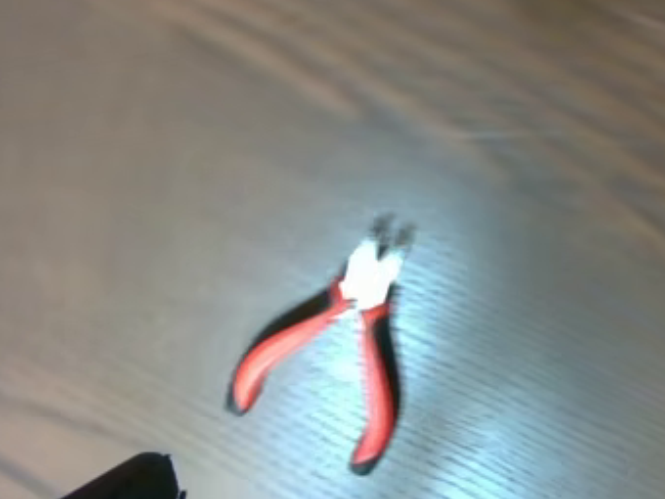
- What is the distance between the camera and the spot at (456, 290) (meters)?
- Looks like 0.249 meters.
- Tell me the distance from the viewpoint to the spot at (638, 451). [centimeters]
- Close to 24.3 centimeters.
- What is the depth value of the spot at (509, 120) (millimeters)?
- 225 millimeters or so.
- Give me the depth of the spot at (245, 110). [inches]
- Roughly 10.1 inches from the viewpoint.
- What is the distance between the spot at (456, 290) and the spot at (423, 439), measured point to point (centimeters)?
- They're about 7.1 centimeters apart.
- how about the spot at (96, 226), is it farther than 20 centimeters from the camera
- yep
